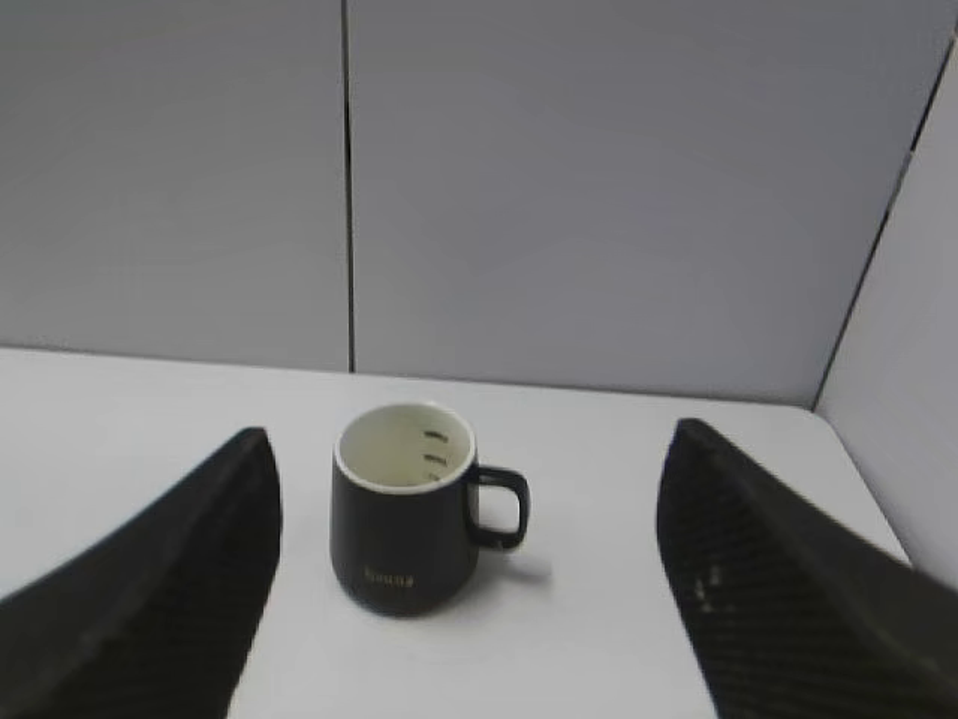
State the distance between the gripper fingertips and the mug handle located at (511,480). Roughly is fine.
29 cm
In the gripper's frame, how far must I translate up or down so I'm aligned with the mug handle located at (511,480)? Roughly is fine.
down: 17 cm
